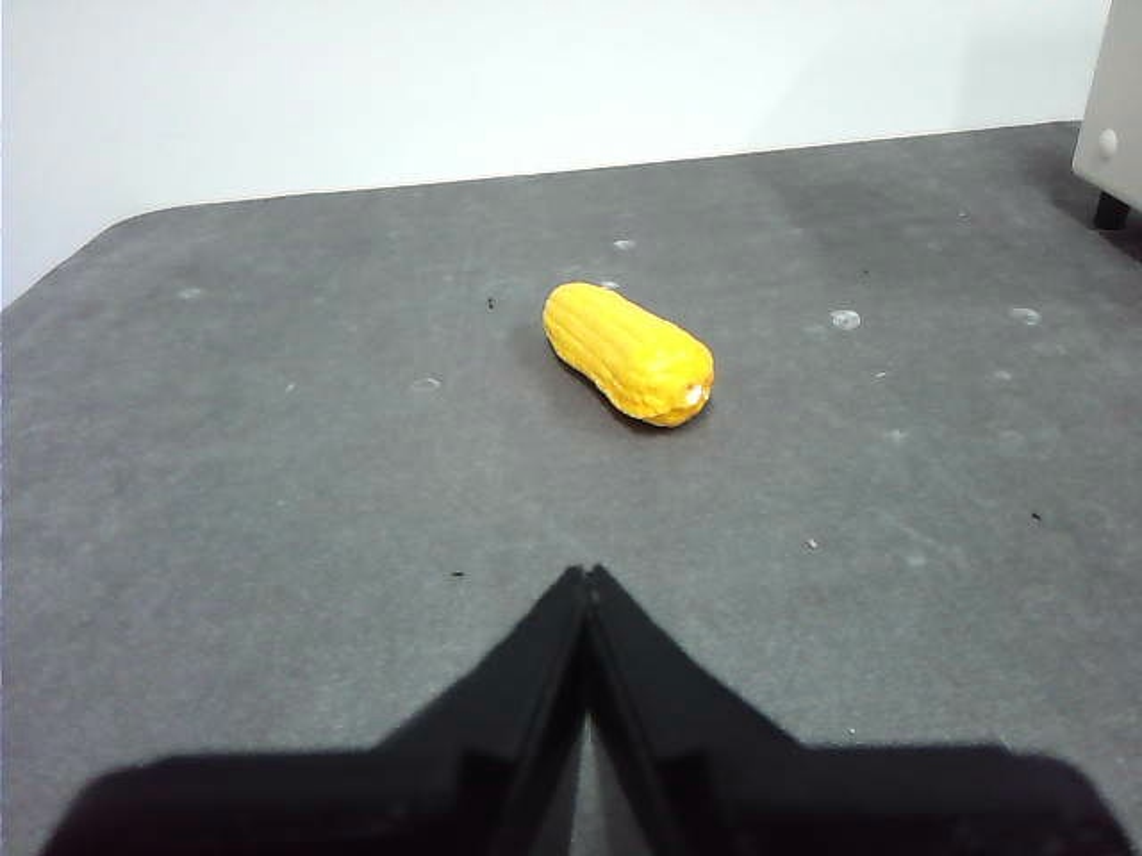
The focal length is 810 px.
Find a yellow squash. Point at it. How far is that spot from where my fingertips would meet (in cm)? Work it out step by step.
Where the fingertips would meet: at (590, 623), depth ≈ 12.3 cm
Yellow squash: at (639, 357), depth ≈ 35.7 cm
Forward = object depth − fingertip depth = 35.7 − 12.3 = 23.4 cm
Right of the fingertips ≈ 2.3 cm
Down from the fingertips ≈ -6.1 cm
Distance = √(forward² + right² + down²) = √(23.4² + 2.3² + (-6.1)²) = 24.3 cm
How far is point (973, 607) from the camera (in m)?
0.270
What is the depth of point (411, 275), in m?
0.553
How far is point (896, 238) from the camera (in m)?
0.536
